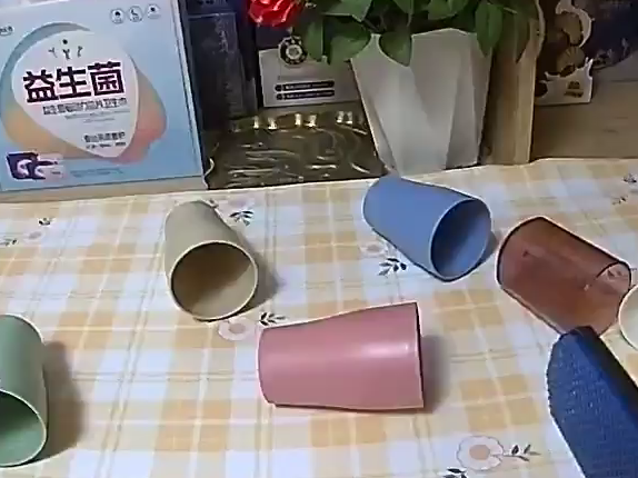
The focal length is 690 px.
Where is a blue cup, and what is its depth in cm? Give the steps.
Pixel: (454, 240)
Edges: (413, 261), (439, 187)
Apparent span = sqrt((439 - 413)^2 + (261 - 187)^2) = 78 px
Actual span ≈ 6.6 cm
Depth = focal length * actual span / apparent span = 690 * 6.6 / 78 = 58.4 cm
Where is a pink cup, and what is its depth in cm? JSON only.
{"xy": [349, 360], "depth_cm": 41.7}
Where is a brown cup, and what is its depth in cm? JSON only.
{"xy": [552, 270], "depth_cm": 48.0}
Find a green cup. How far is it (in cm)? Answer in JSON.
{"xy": [16, 440], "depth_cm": 42.3}
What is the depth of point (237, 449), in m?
0.423
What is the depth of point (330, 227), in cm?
65.9
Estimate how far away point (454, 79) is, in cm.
69.1
